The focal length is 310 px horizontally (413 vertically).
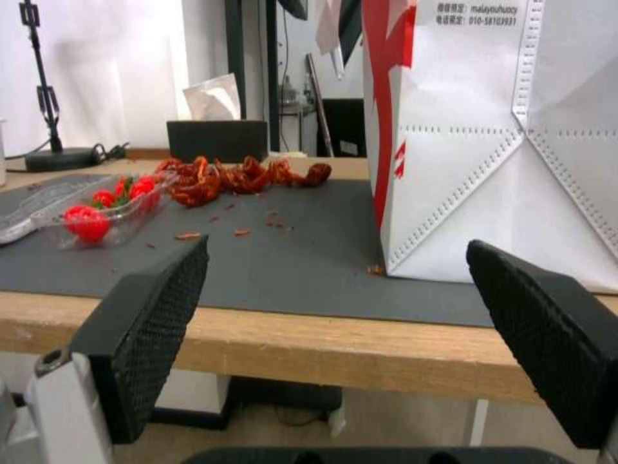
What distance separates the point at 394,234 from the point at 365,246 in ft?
0.21

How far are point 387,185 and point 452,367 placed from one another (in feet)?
0.42

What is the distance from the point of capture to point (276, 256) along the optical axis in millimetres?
300

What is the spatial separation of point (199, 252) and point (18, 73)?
3.715ft

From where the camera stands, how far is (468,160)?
234mm

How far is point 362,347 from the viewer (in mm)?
186

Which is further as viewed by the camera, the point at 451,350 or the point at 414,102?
the point at 414,102

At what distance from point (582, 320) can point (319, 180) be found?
493 mm

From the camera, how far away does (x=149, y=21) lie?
80.0cm

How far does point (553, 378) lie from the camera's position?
3.17 inches

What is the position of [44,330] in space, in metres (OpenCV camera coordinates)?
(-0.191, 0.052, 0.220)

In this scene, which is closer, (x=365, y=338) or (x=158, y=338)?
(x=158, y=338)

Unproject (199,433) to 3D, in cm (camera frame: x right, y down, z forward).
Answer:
(-40.9, 55.0, 113.9)

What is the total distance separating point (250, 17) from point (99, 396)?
3.695 feet

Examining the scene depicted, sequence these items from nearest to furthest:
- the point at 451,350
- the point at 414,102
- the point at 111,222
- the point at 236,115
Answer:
the point at 451,350 < the point at 414,102 < the point at 111,222 < the point at 236,115

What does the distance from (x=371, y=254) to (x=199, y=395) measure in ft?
3.56

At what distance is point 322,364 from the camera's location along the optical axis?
0.19 m

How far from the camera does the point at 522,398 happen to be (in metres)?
0.17

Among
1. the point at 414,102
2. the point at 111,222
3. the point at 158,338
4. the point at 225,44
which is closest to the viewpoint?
the point at 158,338

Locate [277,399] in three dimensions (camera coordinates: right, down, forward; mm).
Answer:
(-135, 502, 1254)

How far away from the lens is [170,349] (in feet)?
0.29

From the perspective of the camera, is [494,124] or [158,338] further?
[494,124]

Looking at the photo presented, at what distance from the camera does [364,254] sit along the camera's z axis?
0.983 feet
